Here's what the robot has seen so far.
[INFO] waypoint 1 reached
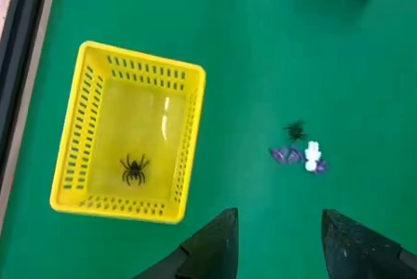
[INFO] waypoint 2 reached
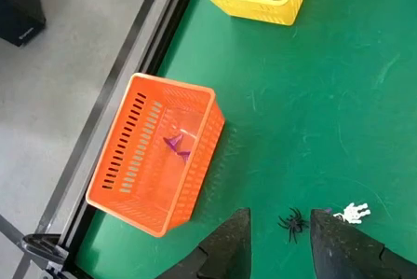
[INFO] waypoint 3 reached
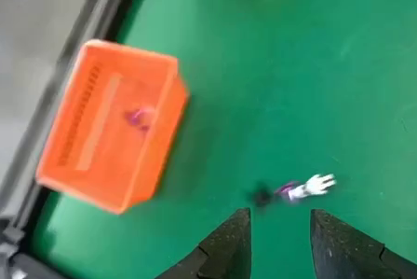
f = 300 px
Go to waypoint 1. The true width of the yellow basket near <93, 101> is 11.5cm.
